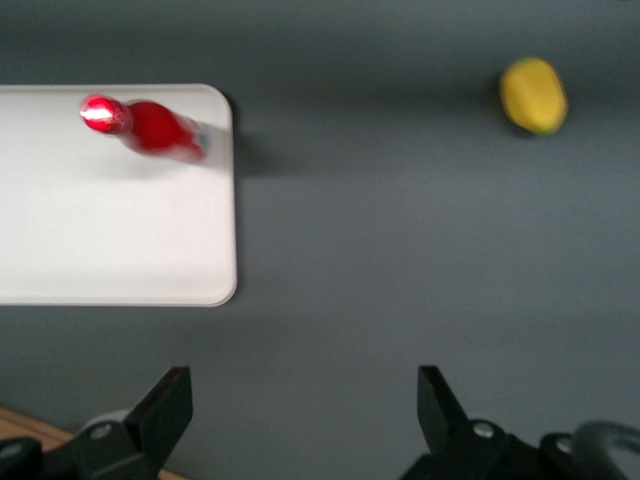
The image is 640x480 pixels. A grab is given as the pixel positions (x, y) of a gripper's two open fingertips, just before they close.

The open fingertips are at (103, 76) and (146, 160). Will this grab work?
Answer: Yes

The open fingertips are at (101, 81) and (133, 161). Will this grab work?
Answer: Yes

